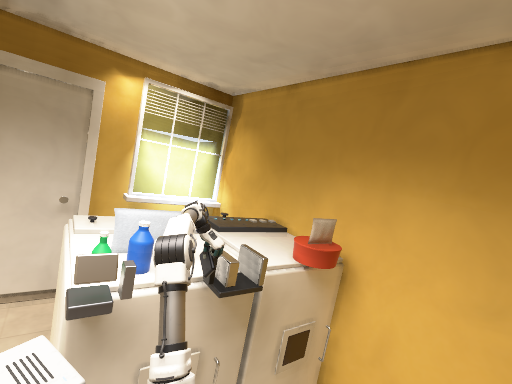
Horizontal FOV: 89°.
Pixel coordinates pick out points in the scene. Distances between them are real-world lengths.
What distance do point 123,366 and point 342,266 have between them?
1.532m

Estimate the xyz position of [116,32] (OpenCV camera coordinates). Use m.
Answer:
(-1.193, -1.364, 2.247)

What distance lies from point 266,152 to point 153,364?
8.166 ft

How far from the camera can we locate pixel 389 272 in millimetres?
1755

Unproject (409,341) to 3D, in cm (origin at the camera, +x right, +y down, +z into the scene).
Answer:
(94.7, 92.2, 162.1)

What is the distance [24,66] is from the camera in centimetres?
223.1

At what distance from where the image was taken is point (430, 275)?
1.566m

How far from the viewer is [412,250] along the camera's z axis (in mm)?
1656

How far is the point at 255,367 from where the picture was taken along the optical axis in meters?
1.660

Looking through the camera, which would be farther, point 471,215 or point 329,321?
point 329,321

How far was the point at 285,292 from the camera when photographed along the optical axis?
169.1 cm

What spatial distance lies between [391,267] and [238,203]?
6.326ft

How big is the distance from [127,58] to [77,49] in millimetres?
446

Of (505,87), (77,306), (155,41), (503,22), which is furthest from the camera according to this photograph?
(155,41)

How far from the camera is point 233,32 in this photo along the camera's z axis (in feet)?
6.089

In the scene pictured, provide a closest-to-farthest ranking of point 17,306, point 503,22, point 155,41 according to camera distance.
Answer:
1. point 503,22
2. point 155,41
3. point 17,306

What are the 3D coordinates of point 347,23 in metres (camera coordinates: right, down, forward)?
(0.521, -0.960, 1.498)

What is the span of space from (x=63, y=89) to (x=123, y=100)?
1.798ft

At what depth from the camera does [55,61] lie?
249.0 cm

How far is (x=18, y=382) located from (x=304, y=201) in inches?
86.17

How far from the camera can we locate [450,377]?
144.5 cm

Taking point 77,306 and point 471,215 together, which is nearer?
point 77,306

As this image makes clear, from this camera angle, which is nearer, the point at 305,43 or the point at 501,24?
the point at 501,24
